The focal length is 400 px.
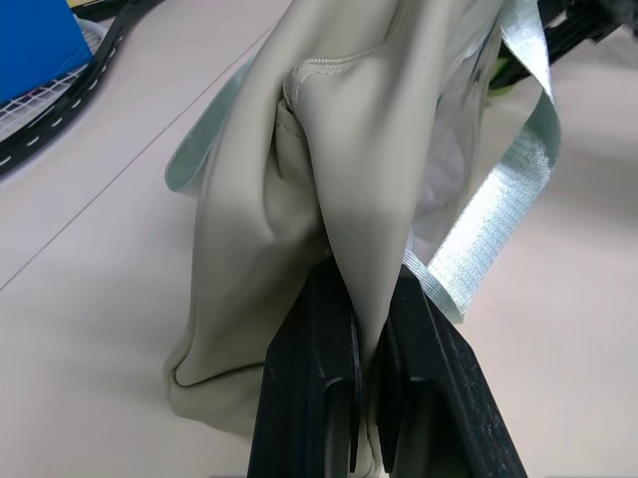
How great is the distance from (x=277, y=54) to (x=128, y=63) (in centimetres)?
40.0

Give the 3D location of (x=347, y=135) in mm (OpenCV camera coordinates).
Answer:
(5, -20, 75)

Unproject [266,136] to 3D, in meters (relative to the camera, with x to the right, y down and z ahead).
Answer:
(-0.011, -0.022, 0.083)

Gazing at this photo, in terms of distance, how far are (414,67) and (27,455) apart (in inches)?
8.96

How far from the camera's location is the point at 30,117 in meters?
0.364

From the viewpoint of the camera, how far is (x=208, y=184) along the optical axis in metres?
0.078

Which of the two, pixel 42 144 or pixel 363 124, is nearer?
pixel 363 124

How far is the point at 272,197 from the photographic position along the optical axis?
3.26 inches

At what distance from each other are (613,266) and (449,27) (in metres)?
0.189

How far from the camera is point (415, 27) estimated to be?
8.8 cm

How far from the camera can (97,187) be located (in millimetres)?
295

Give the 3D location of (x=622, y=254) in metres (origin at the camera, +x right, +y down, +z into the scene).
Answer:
(0.169, 0.007, 0.216)

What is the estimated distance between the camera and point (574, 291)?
204mm

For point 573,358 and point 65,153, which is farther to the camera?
point 65,153

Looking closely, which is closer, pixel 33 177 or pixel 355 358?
pixel 355 358

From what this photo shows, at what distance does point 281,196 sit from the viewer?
8.3 centimetres

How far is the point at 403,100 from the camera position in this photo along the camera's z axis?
2.99 inches

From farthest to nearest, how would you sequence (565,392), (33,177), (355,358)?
1. (33,177)
2. (565,392)
3. (355,358)

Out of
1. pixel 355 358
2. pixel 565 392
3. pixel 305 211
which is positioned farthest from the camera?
pixel 565 392

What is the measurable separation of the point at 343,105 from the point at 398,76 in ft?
0.043

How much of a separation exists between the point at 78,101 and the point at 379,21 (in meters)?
0.359

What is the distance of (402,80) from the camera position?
0.261 feet
